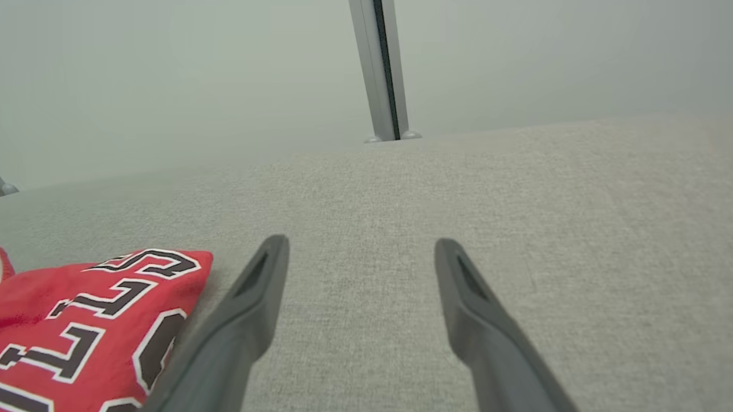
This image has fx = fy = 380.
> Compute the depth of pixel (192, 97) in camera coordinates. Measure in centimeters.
about 71.9 cm
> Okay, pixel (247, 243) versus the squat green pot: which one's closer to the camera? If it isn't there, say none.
none
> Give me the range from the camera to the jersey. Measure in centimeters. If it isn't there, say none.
about 17.6 cm
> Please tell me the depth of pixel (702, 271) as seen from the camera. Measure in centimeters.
about 18.3 cm
